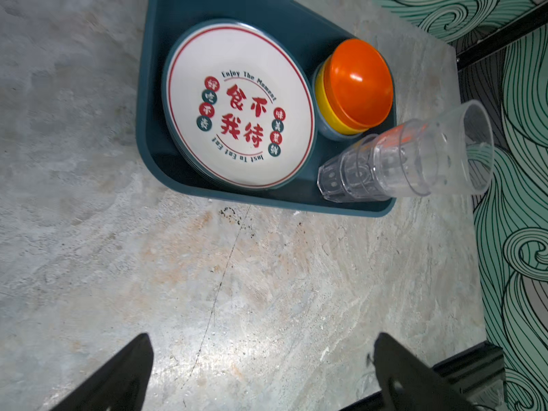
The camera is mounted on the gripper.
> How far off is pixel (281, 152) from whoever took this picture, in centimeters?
31.5
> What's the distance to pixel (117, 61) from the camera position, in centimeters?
26.1
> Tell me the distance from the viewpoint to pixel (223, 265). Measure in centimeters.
29.3
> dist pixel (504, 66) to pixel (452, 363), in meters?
0.693
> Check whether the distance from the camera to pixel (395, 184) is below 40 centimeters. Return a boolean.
true
